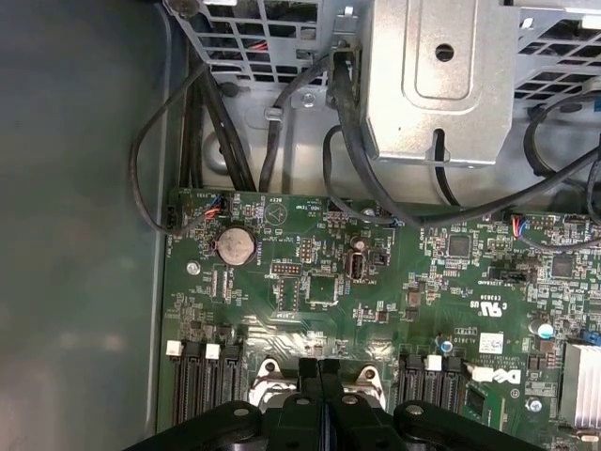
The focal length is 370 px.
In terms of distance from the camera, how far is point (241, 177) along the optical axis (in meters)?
0.217

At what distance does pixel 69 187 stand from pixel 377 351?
0.551 feet

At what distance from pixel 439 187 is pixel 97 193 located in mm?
177

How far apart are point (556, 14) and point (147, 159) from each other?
17.6 cm

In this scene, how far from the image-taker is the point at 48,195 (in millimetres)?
113

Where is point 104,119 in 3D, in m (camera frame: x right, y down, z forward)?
(-0.075, -0.042, 0.142)

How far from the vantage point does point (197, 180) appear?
0.219m

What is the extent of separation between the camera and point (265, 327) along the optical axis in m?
0.208

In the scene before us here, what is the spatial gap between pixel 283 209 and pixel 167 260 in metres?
0.071

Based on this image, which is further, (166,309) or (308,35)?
(166,309)

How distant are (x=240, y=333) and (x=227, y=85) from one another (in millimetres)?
141

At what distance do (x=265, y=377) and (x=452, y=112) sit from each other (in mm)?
162

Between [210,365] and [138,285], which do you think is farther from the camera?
[210,365]

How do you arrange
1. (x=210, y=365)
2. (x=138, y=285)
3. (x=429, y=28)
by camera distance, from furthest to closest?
(x=210, y=365), (x=138, y=285), (x=429, y=28)

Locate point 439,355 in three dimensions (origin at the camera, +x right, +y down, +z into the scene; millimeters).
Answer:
(76, 68, 200)

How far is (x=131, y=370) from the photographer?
0.182m

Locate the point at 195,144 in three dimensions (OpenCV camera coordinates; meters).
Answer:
(-0.060, -0.050, 0.220)

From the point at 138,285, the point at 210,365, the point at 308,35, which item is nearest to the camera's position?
the point at 308,35

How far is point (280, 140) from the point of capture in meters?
0.220

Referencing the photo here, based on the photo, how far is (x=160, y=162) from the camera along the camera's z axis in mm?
197

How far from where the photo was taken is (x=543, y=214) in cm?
20.4

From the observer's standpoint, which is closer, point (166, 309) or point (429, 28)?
point (429, 28)

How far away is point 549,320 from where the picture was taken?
0.204 meters
